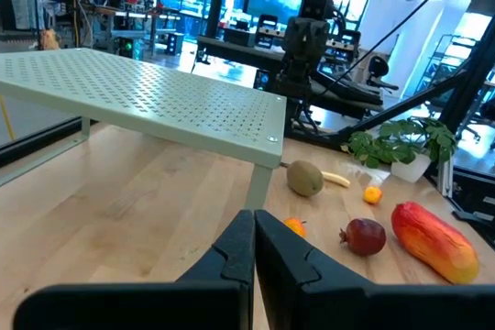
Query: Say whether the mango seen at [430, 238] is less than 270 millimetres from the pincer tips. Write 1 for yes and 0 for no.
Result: 0
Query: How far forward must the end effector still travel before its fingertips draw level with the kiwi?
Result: 348 millimetres
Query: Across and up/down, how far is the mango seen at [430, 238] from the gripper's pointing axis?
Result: 251 millimetres right; 156 millimetres down
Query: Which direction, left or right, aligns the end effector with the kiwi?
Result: right
